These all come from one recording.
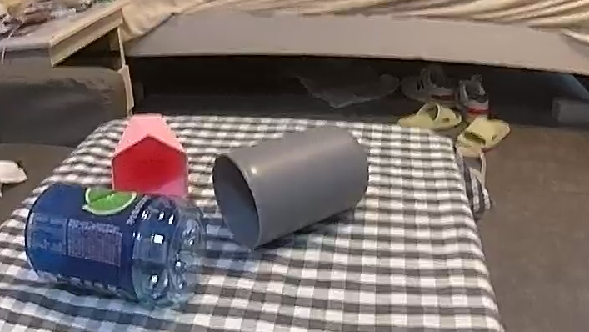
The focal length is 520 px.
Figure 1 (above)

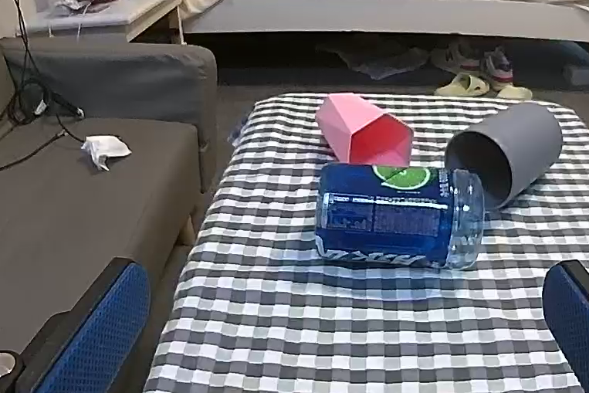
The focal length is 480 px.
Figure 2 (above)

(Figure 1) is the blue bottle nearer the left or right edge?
left
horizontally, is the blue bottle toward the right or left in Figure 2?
right
